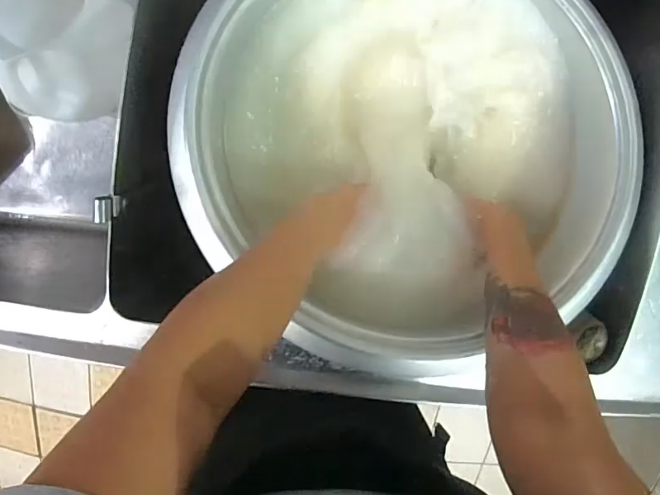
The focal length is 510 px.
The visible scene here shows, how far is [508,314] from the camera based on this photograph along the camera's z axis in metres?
0.379

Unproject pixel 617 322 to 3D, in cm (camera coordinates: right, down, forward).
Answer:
(30.5, 7.3, 47.6)

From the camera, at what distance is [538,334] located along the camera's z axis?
35.2cm

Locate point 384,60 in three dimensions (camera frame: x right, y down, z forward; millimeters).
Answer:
(56, -199, 514)

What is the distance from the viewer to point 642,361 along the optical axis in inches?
19.01

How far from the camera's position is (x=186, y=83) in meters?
0.402

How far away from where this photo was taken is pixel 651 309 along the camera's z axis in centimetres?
45.6

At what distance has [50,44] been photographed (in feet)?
1.496

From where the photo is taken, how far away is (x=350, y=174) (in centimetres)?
53.7

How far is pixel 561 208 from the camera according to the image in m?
0.538

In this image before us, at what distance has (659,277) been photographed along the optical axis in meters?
0.449
